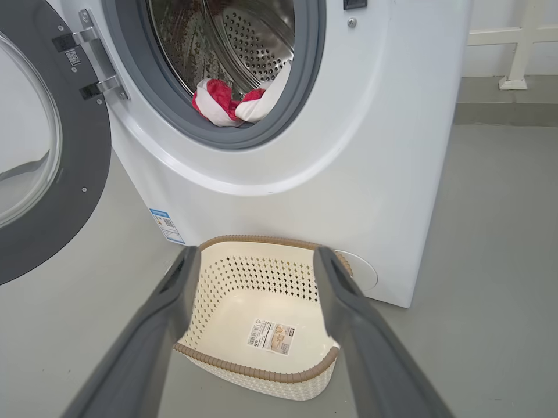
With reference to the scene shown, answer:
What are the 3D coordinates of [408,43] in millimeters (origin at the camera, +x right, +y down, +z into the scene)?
(114, -147, 276)

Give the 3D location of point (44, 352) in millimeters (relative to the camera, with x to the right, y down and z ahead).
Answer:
(-525, 321, 553)

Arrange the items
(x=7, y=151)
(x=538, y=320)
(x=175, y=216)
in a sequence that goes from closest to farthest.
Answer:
(x=7, y=151) → (x=538, y=320) → (x=175, y=216)

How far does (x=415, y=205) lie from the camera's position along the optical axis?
37.4 centimetres

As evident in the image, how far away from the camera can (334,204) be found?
1.394 feet

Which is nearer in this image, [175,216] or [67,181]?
[67,181]

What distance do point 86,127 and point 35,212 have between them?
0.543 ft

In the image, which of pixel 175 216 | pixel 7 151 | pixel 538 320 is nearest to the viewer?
pixel 7 151

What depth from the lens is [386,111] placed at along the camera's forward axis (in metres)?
0.320

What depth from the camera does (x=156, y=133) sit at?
524 millimetres

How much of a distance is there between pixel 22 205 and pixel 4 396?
1.391ft

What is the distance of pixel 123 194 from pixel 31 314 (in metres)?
0.521

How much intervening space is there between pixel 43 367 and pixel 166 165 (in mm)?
510

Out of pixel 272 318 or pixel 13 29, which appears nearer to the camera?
pixel 13 29

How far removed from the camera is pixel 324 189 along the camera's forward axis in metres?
0.415

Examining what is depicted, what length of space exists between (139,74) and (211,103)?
12.3 centimetres

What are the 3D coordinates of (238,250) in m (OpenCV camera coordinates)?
(-0.081, 0.082, 0.551)

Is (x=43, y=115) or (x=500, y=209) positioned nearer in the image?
(x=43, y=115)

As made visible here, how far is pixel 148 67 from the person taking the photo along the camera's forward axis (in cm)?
47.2

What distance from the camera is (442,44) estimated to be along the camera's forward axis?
26.7 cm

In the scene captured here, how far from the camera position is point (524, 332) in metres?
0.468

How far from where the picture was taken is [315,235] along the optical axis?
482 mm

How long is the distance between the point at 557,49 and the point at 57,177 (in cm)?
146.9
